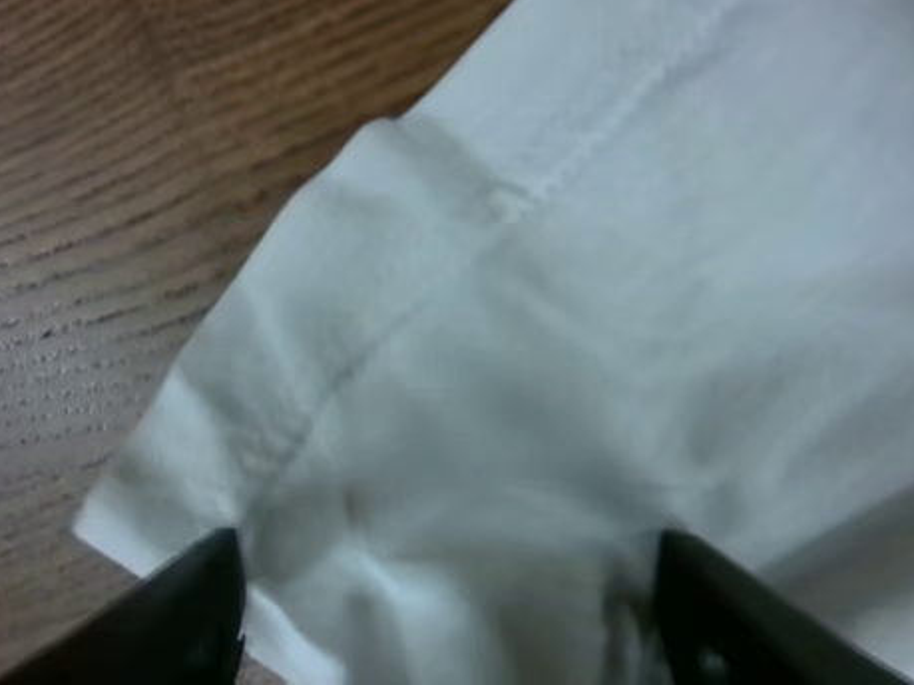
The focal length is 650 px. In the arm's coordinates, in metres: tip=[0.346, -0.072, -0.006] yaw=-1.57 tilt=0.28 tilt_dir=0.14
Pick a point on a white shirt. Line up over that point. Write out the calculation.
White shirt: pixel (670, 267)
Spot straight below the gripper: (463, 550)
Error right in the picture ≈ 0.028 m
Error up in the picture ≈ 0.043 m
Picture right, in the arm's axes = (cos(yaw), sin(yaw)) = (cos(-1.57), sin(-1.57)) = (0.001, -1.000)
Picture up, in the arm's axes = (-sin(yaw), cos(yaw)) = (1.000, 0.001)
Move = error right * picture right + error up * picture up = 0.028 * (0.001, -1.000) + 0.043 * (1.000, 0.001) = (0.043, -0.028) m
Goal = tip + move = (0.346, -0.072) + (0.043, -0.028) = (0.389, -0.100) m
Distance to move = sqrt(0.043^2 + (-0.028)^2) = 0.051 m
Already lined up (within 0.02 m)? 0.051 >= 0.02, so no
